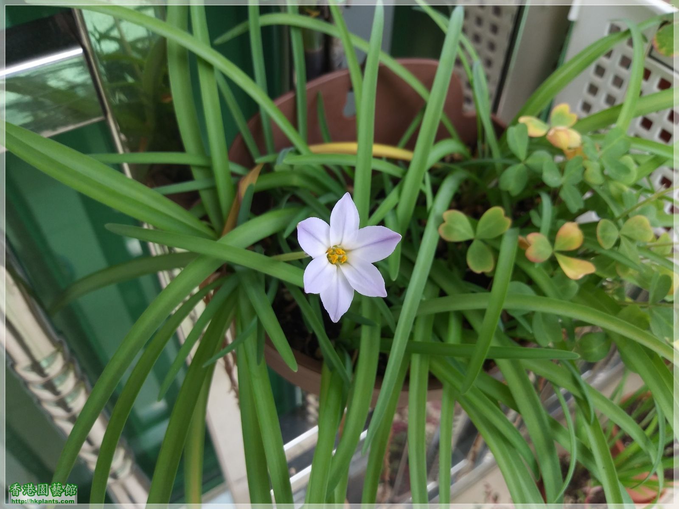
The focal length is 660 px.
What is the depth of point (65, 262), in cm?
33.1
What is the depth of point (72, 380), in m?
0.276
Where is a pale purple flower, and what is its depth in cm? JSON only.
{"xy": [343, 256], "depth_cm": 18.8}
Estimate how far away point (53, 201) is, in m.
0.309
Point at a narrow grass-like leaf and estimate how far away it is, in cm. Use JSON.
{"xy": [147, 331], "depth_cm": 22.2}
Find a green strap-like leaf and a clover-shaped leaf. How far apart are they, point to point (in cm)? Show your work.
Green strap-like leaf: at (413, 298), depth: about 23.2 cm
Clover-shaped leaf: at (562, 244), depth: about 25.6 cm
Offset across the image: about 6.3 cm
Depth offset = 25.6 - 23.2 = 2.4 cm
Total distance = sqrt(offset across the image^2 + depth offset^2) = sqrt(6.3^2 + 2.4^2) = 6.7 cm
